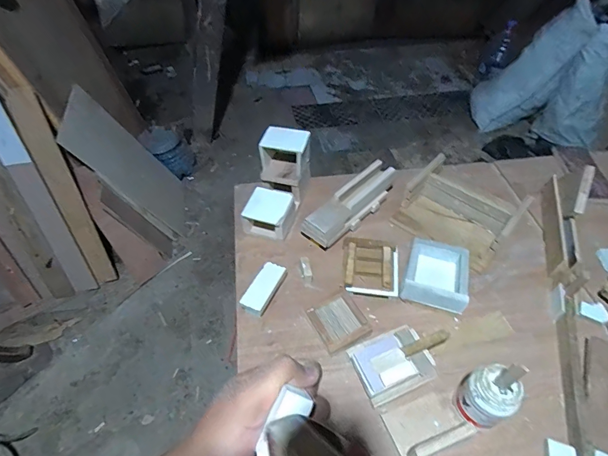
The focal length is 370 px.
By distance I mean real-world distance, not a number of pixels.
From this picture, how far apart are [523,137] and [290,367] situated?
2507mm

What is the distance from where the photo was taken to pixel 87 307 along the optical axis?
1565 mm

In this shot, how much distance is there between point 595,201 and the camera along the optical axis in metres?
1.011

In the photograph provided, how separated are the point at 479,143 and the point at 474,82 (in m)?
0.488

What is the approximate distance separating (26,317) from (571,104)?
9.572 feet

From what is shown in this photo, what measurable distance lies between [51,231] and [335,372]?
1.295 metres

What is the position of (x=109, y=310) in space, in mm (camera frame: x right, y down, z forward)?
(-818, 345, 1570)

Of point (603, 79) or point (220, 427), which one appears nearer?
point (220, 427)

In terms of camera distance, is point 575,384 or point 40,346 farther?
point 40,346

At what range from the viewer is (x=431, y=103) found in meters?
2.659

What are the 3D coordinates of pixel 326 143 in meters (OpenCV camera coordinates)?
(0.141, -0.528, 2.336)

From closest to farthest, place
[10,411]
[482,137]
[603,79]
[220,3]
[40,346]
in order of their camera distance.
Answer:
[10,411] → [40,346] → [220,3] → [603,79] → [482,137]

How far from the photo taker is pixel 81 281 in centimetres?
158.8

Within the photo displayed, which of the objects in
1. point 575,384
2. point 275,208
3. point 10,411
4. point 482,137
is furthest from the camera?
point 482,137

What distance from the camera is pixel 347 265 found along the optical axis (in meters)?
0.830

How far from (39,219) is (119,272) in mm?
378

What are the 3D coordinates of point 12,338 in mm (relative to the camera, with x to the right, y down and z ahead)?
(-1135, 431, 1454)

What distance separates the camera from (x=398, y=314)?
0.810 metres

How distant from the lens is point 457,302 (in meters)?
0.786

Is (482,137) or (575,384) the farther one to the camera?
(482,137)

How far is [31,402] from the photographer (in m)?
1.336

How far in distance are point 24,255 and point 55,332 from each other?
1.074 feet

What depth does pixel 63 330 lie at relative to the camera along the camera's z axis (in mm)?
1485
